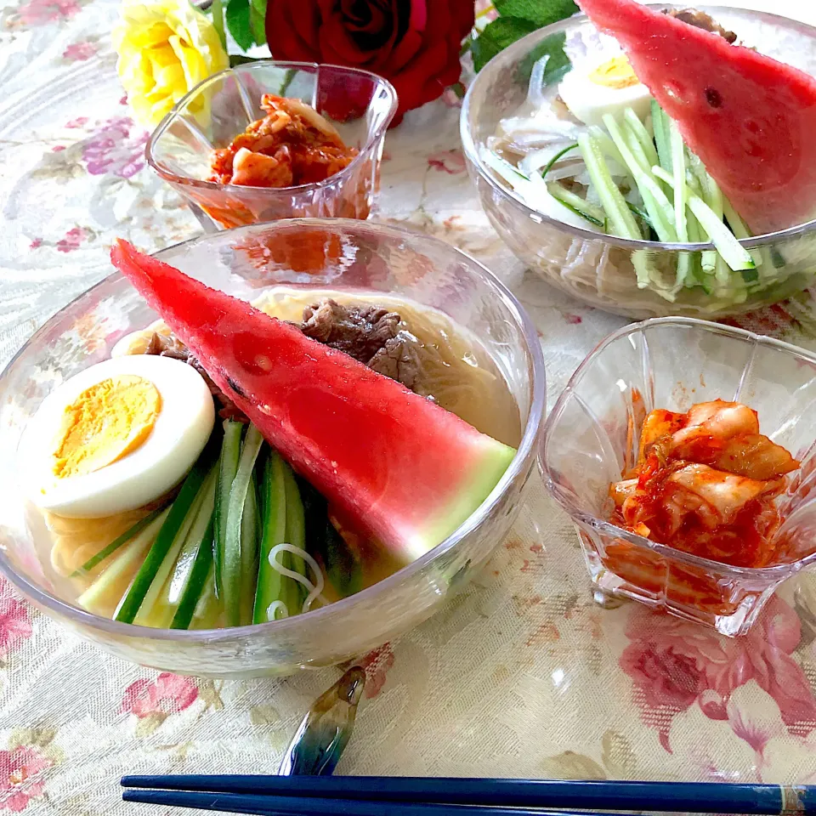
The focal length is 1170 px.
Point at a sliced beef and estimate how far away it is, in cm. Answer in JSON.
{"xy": [336, 333], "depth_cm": 38.2}
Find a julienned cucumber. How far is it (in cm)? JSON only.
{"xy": [236, 525], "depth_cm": 34.1}
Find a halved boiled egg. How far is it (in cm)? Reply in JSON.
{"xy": [115, 436], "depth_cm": 36.1}
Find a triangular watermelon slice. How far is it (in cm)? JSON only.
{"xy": [331, 414], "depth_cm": 33.2}
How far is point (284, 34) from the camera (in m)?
0.477
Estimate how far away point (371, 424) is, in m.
0.332
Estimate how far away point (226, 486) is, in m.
0.352
